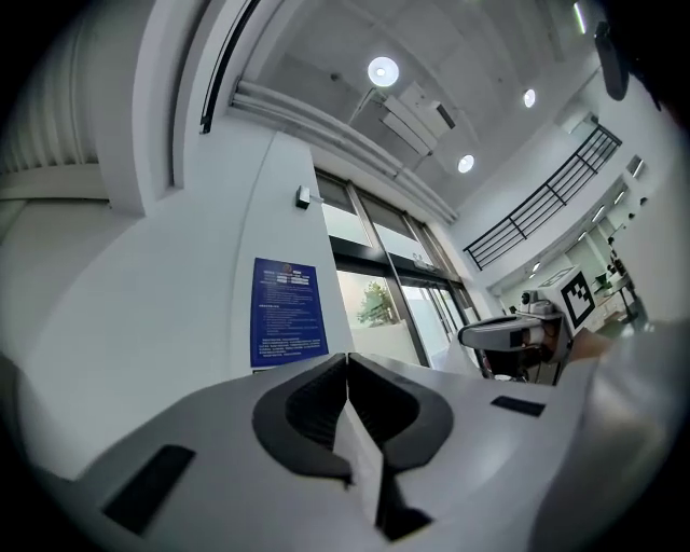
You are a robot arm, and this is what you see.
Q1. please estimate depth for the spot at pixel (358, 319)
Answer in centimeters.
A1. 133.9 centimeters

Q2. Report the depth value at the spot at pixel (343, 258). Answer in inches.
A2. 58.9 inches

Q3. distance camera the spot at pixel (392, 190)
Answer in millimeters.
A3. 3347 millimeters

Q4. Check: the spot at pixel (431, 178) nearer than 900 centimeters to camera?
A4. yes

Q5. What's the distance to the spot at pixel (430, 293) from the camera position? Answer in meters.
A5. 2.170 meters

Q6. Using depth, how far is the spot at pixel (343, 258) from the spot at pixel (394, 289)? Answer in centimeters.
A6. 66.3 centimeters

